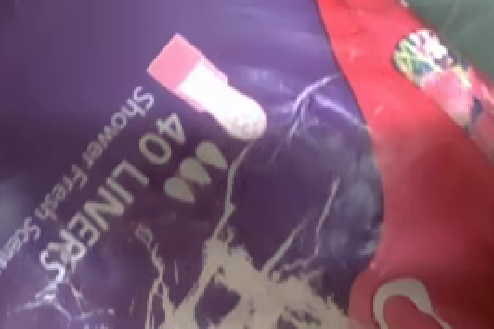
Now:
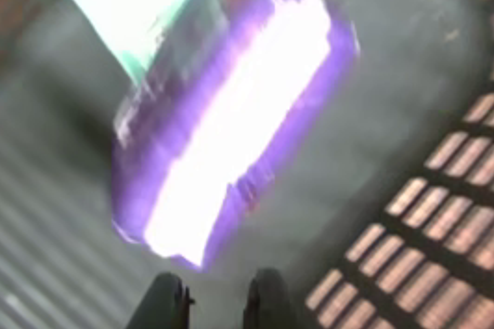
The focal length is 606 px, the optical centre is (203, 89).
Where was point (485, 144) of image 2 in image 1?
out of view
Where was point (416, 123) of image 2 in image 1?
out of view
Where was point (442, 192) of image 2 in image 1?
out of view
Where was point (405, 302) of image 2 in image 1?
out of view
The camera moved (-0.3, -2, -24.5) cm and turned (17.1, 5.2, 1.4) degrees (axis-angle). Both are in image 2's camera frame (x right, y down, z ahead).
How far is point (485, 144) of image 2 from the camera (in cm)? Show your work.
Same point in image 1: out of view, so can't triangulate
Depth ≈ 32.7 cm
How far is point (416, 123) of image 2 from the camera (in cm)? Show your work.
Same point in image 1: out of view, so can't triangulate
Depth ≈ 37.7 cm
